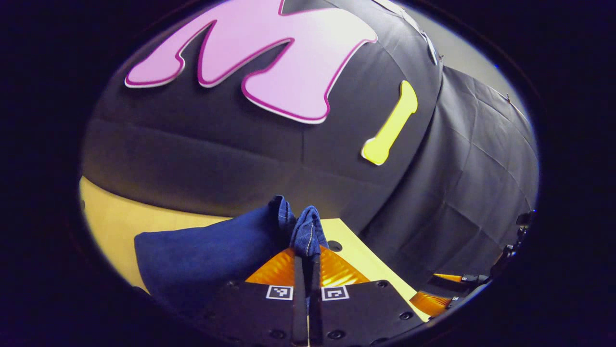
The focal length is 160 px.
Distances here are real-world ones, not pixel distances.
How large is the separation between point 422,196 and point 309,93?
67.6 cm

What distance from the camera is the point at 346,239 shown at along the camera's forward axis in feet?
1.575

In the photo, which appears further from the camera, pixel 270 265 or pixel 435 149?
pixel 435 149

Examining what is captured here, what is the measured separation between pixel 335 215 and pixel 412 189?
1.268 feet

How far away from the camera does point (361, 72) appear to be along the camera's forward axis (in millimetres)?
225

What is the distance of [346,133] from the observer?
11.92 inches

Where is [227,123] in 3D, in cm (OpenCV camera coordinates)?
(-11.6, -8.7, 19.0)

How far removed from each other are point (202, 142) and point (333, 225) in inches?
19.55

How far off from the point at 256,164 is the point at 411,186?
25.53 inches

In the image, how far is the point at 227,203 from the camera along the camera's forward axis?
290 millimetres

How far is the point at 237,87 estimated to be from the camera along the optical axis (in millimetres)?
162

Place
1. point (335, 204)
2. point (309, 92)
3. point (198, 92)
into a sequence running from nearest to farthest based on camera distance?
point (198, 92)
point (309, 92)
point (335, 204)

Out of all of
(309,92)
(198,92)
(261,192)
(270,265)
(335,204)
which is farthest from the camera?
(335,204)

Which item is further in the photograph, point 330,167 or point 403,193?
point 403,193

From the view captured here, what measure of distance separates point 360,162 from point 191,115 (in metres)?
0.381

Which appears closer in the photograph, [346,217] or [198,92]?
[198,92]

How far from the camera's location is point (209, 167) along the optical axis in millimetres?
222

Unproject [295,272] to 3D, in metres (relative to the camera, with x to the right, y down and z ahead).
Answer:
(-0.008, 0.073, 0.084)

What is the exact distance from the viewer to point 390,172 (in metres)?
0.491

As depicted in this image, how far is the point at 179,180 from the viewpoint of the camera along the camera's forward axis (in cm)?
21.0

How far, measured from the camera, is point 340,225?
1.774ft

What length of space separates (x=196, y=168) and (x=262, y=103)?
162 millimetres

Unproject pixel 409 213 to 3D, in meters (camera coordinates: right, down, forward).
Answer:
(0.484, 0.201, 0.597)
